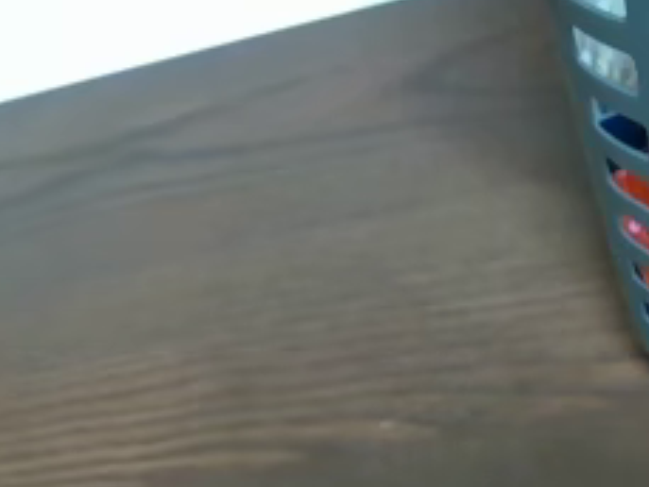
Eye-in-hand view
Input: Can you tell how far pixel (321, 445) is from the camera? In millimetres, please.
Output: 404 millimetres.
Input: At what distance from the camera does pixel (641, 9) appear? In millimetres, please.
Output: 200 millimetres.
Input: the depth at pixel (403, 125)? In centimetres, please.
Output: 54.7 centimetres.
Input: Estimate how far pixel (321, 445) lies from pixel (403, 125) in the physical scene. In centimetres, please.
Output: 21.8 centimetres.
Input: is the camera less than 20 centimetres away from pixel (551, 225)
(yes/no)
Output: No.
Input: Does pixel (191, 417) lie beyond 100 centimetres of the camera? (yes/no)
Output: No.
